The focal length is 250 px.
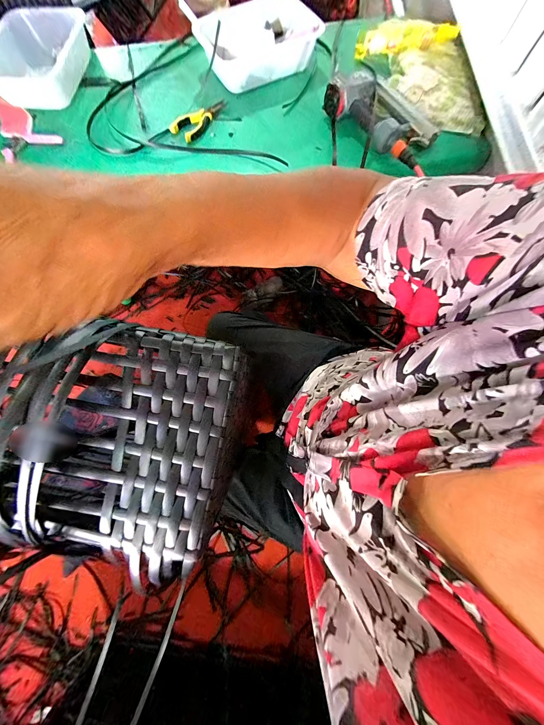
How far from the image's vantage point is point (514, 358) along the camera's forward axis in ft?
0.49

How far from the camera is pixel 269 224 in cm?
16.0

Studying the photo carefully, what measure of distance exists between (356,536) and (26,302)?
0.838 feet

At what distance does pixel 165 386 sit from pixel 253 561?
0.82 meters

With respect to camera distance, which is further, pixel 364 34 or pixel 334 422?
pixel 364 34

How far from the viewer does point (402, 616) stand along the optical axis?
0.557 feet

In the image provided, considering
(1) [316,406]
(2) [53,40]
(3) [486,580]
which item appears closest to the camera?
(3) [486,580]

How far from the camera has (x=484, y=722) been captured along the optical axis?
12.0cm

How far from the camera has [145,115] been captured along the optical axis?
0.62 meters

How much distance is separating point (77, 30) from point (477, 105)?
994mm

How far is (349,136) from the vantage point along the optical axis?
22.19 inches

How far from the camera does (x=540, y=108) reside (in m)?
0.40

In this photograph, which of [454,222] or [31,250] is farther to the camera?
[454,222]

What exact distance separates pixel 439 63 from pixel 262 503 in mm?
1004

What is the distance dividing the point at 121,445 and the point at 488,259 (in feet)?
0.99

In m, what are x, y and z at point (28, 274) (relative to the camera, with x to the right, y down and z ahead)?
(-0.074, -0.027, 0.075)

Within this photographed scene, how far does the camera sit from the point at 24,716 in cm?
69.3

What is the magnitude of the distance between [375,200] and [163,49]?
3.078ft

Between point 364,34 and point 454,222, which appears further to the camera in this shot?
point 364,34

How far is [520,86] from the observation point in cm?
47.1

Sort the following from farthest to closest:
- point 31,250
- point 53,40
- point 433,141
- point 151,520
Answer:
1. point 53,40
2. point 433,141
3. point 151,520
4. point 31,250

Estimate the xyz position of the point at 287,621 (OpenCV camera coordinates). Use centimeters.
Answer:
(4.6, 76.4, 72.4)

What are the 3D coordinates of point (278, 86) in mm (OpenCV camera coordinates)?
(16, -684, 609)
